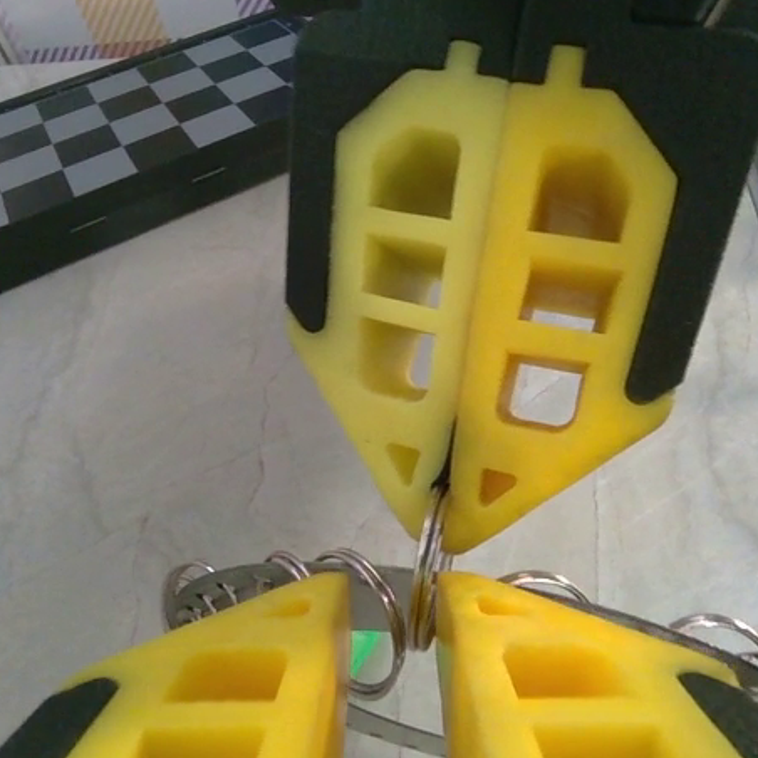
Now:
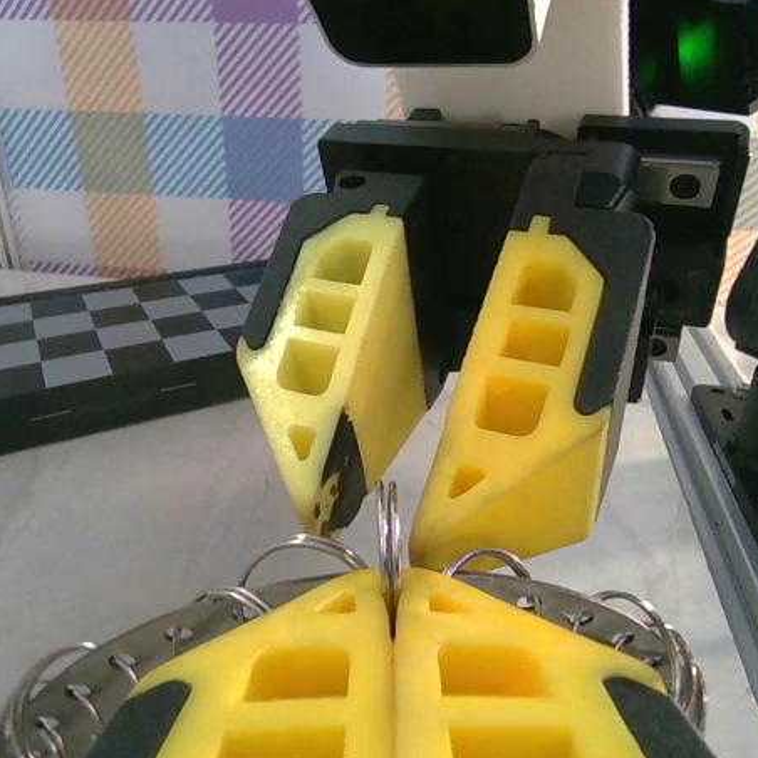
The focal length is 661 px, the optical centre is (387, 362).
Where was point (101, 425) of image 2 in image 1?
[140, 226]
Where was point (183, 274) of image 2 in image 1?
[188, 41]
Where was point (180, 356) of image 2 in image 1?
[202, 140]
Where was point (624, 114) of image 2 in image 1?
out of view
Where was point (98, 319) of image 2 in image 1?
[109, 111]
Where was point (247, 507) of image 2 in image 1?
hidden
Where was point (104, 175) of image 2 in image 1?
out of view
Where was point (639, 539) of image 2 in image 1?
hidden
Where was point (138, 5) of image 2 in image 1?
out of view
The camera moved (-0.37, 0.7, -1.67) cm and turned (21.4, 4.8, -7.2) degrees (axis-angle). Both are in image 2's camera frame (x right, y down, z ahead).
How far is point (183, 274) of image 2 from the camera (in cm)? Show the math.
Match in image 1: (188, 41)
Lens distortion: small
Without the rotation = (188, 41) rotated by (-21.4, -4.8, 7.2) degrees = (174, 282)
Parallax in x = 174 - 183 = -9 px, too small to triangulate
Depth ≈ 59.6 cm
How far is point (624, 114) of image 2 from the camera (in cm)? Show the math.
Match in image 1: out of view, so can't triangulate
Depth ≈ 14.1 cm
